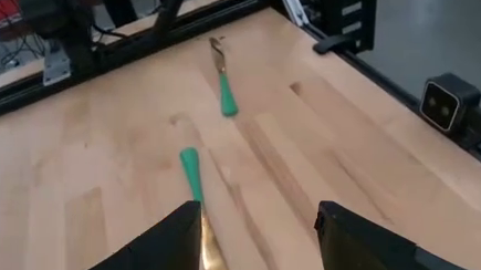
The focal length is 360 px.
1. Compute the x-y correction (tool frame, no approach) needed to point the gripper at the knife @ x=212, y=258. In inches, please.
To center the knife @ x=212, y=258 on the tool axis, the gripper moves 1.1 in to the left and 6.0 in down.
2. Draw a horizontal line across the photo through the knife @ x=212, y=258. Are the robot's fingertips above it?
Yes.
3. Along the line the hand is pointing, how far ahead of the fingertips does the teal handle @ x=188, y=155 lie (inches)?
For the fingertips to be even with the teal handle @ x=188, y=155, the arm must advance 12.6 in.
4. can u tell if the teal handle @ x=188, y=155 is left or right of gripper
From the hand's current position, the teal handle @ x=188, y=155 is to the left.
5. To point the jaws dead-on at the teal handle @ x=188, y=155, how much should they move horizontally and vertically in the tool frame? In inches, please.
Aligning the claw with the teal handle @ x=188, y=155 in the gripper's own frame takes 2.5 in to the left and 3.7 in down.
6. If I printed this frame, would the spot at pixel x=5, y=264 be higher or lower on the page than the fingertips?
In the frame, the spot at pixel x=5, y=264 appears lower than the fingertips.
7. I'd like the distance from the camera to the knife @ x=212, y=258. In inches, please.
In this image, the depth of the knife @ x=212, y=258 is roughly 13.4 in.
